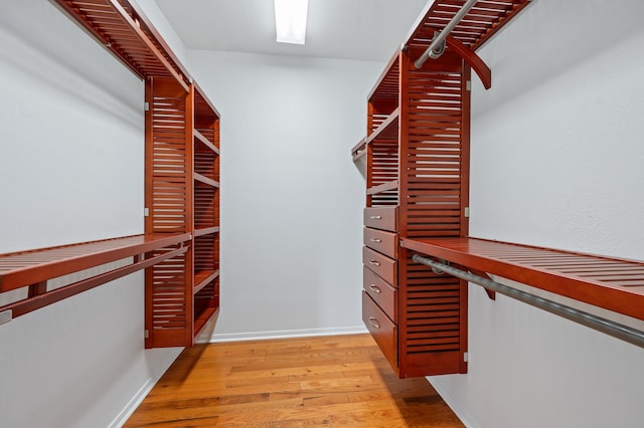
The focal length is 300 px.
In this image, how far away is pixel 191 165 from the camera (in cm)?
178

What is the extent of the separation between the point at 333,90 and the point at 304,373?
7.61 feet

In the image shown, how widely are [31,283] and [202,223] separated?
184 cm

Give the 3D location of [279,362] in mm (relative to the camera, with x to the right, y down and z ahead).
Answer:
(-316, 1097, 2234)

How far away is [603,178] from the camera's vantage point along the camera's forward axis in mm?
870

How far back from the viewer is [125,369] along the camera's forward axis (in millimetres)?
1611

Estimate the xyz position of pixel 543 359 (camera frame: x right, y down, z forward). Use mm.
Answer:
(780, 511, 1062)

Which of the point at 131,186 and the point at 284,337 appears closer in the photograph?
the point at 131,186

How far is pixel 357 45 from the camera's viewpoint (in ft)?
8.30

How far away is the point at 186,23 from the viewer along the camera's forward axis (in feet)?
7.32

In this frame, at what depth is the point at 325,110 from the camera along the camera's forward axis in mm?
2729

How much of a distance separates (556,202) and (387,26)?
190 centimetres

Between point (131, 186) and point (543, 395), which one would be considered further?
point (131, 186)

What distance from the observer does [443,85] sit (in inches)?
58.1

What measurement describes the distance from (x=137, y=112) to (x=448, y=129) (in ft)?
5.51

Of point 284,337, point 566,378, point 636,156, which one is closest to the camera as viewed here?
point 636,156

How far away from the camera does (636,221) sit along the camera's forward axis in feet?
2.59

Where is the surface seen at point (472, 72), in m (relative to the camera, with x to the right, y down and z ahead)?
(0.74, -0.70, 1.49)

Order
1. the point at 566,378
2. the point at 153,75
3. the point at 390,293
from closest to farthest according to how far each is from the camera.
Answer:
1. the point at 566,378
2. the point at 390,293
3. the point at 153,75

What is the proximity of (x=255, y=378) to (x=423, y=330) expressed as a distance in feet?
4.01

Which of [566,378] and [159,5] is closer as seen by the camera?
[566,378]

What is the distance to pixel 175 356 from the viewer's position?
2.28 meters

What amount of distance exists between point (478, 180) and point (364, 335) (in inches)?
71.4
